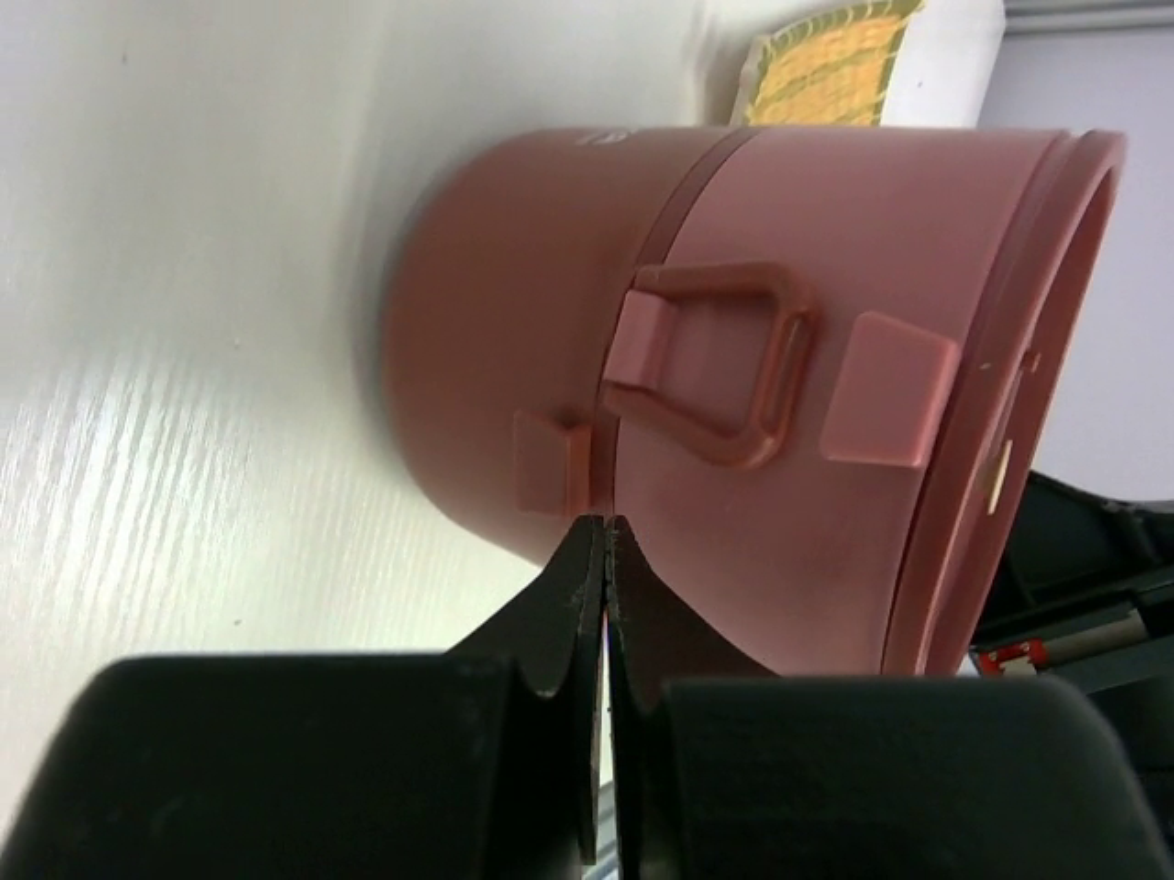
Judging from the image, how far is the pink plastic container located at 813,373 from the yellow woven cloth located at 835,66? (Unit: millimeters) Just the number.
360
